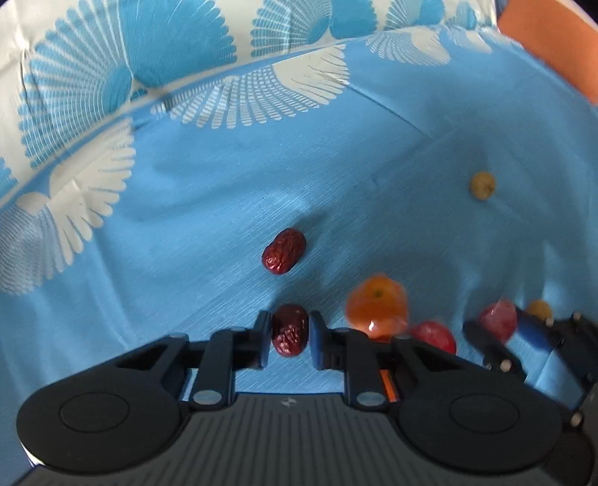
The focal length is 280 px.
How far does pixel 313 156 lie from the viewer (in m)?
0.225

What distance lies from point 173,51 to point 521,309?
412mm

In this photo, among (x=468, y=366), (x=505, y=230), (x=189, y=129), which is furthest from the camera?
(x=189, y=129)

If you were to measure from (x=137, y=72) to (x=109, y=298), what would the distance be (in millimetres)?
233

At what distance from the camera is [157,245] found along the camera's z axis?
0.622ft

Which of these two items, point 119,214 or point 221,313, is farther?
point 119,214

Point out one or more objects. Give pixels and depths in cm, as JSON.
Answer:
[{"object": "dark red date", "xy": [289, 329], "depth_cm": 13.4}]

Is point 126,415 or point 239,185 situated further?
point 239,185

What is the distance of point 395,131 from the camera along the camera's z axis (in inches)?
9.51

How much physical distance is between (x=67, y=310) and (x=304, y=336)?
0.187 m

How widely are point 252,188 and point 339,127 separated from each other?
4.24 inches

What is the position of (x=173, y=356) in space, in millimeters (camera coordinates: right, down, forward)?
(-37, 34, 78)

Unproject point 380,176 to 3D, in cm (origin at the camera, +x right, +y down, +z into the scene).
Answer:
(7.3, -5.9, 21.3)

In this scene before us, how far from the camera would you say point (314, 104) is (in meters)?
0.262

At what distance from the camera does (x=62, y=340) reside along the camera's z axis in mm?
153

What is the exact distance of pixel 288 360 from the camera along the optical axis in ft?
0.497

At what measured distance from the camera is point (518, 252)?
0.177 meters

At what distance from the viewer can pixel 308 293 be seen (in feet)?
0.557
